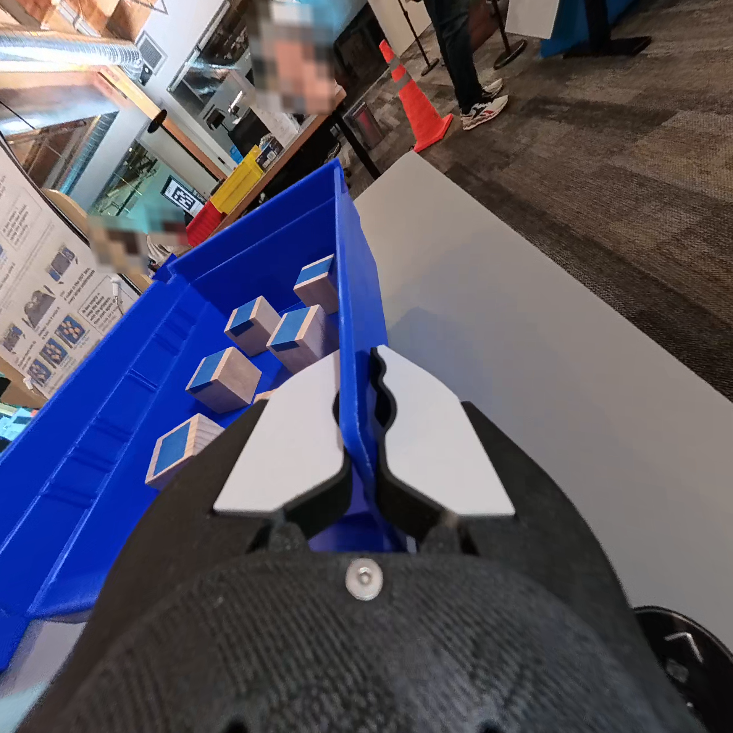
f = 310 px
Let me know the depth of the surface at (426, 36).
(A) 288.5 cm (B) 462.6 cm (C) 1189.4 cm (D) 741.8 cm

B

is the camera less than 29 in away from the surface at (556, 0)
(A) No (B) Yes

A

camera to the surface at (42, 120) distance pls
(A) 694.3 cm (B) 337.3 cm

B

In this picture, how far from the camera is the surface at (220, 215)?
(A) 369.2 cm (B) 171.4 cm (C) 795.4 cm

B

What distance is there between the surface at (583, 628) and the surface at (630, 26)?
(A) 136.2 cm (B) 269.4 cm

B

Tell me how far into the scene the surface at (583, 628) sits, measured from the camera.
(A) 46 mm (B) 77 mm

A

